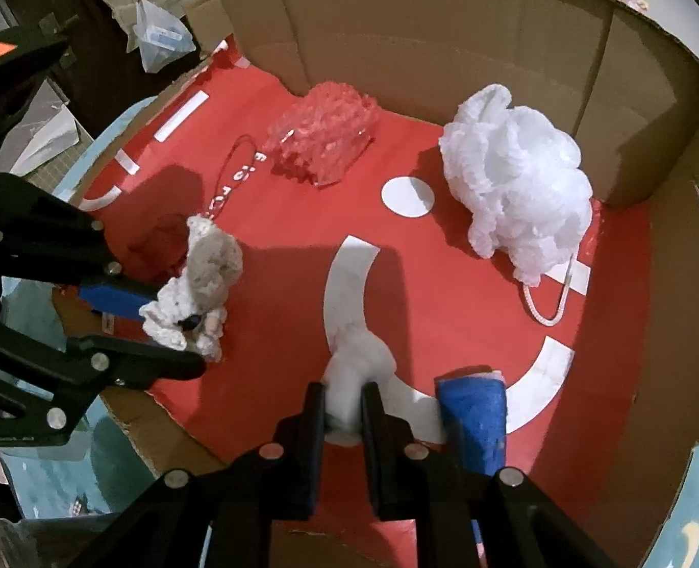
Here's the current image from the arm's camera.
Say the depth of the blue roll. Use millimetres. Answer in JSON.
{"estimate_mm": 111}
